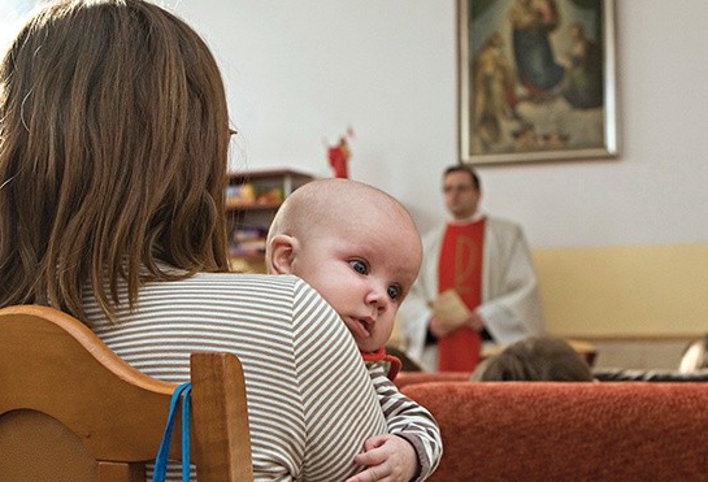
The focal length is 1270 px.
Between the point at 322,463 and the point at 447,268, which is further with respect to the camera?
the point at 447,268

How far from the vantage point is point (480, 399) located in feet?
7.63

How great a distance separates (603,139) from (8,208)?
22.8 ft

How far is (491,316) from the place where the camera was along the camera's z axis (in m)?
7.66

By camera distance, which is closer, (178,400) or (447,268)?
(178,400)

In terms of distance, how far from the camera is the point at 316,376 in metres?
1.30

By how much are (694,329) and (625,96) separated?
60.4 inches

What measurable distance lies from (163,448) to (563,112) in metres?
7.30

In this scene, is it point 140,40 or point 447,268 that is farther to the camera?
point 447,268

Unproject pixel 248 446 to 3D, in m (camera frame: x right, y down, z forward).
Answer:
(-0.10, 0.19, 1.15)

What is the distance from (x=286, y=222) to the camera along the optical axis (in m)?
1.73

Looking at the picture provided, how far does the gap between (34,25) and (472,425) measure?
1165mm

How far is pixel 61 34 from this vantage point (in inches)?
58.0

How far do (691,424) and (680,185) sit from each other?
5980mm

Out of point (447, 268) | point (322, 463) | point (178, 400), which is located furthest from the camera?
point (447, 268)

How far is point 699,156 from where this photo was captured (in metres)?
7.96

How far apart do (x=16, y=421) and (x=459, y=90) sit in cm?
738

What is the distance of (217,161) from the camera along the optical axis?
4.87 feet

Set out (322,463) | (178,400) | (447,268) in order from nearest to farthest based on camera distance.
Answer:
(178,400), (322,463), (447,268)

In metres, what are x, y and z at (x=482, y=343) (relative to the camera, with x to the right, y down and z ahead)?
(0.78, 0.63, 7.73)

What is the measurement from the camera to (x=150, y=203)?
1400 mm

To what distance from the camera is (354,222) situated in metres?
1.68

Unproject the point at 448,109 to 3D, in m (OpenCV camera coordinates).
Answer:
(0.64, -0.88, 8.51)
